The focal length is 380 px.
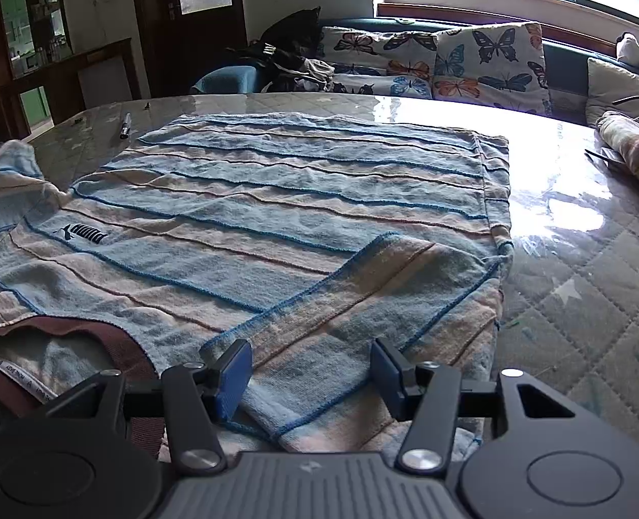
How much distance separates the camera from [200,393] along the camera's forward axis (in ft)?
0.275

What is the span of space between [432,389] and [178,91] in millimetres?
2939

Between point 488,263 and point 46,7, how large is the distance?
4.044m

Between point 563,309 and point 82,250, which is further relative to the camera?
point 82,250

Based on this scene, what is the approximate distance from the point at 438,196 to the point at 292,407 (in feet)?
0.658

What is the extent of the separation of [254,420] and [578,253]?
237 mm

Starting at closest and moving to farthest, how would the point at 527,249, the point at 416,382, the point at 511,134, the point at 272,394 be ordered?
the point at 416,382 < the point at 272,394 < the point at 527,249 < the point at 511,134

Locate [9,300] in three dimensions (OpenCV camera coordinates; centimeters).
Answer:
(-22.3, 3.0, 20.2)

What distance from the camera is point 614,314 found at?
7.01 inches

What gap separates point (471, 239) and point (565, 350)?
3.83 inches

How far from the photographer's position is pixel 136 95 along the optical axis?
2.462 m

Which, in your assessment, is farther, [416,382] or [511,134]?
[511,134]

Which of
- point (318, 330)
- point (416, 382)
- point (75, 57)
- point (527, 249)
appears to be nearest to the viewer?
point (416, 382)

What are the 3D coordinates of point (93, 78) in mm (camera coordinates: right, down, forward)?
(-1835, -1478, 2417)

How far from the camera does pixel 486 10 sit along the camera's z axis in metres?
1.924

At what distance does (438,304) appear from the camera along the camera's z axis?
186 mm

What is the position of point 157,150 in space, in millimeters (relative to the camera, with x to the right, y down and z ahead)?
(-187, -126, 396)

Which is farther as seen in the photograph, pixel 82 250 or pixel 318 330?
pixel 82 250

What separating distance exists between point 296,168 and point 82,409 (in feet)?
0.979

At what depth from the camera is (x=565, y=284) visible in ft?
0.663

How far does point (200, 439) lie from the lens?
0.061m

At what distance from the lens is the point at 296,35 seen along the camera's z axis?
1.713 metres

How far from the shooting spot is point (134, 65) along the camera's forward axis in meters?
2.316
